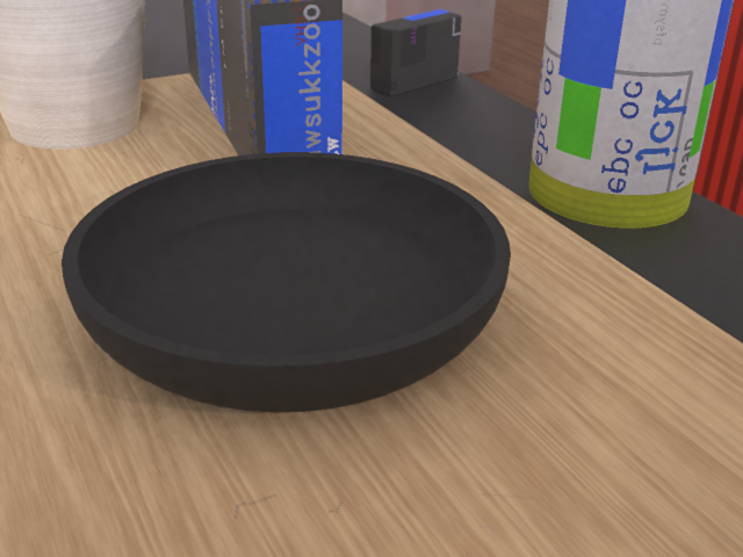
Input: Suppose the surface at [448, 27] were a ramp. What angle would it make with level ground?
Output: 90°.
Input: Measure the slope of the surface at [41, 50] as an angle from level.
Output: 87°.
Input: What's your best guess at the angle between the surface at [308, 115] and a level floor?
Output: 90°.
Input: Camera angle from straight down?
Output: 60°.
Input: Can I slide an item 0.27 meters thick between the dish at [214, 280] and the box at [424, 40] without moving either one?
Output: No.
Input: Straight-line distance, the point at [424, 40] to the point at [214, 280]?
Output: 0.25 meters.
